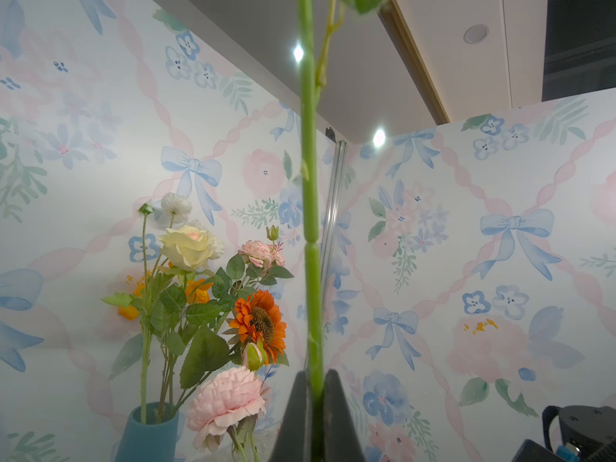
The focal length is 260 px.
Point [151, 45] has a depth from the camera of 21.9 in.
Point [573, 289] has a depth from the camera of 21.2 in.
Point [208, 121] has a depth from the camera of 25.6 in.
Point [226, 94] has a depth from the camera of 27.0 in.
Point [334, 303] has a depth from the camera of 37.2 in.
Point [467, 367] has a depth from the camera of 25.4 in.
